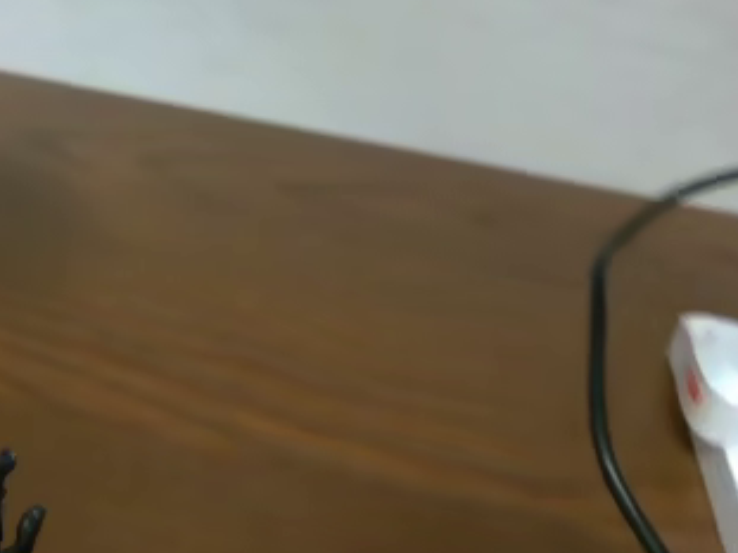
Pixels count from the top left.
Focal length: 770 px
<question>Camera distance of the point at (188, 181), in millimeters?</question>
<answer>539 millimeters</answer>
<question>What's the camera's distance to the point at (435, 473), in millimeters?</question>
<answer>337 millimeters</answer>
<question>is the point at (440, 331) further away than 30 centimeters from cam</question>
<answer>yep</answer>
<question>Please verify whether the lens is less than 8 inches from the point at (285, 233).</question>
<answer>nope</answer>
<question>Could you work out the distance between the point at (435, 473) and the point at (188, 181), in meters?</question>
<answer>0.297 meters</answer>
